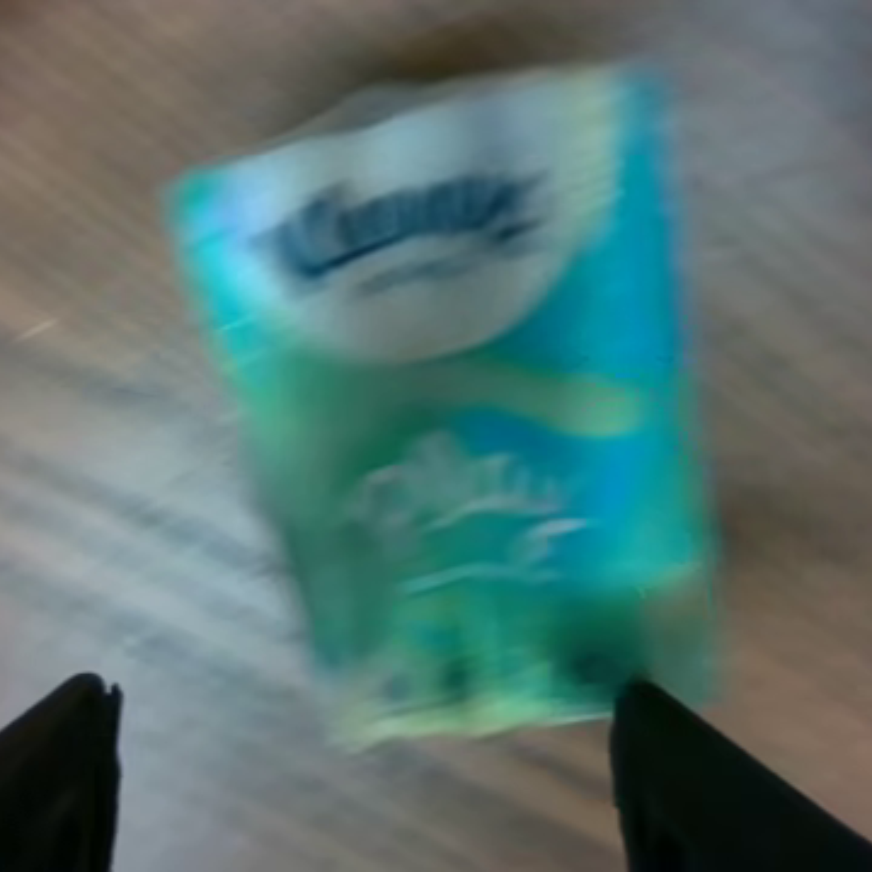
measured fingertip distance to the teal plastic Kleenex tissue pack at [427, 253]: 5.5cm
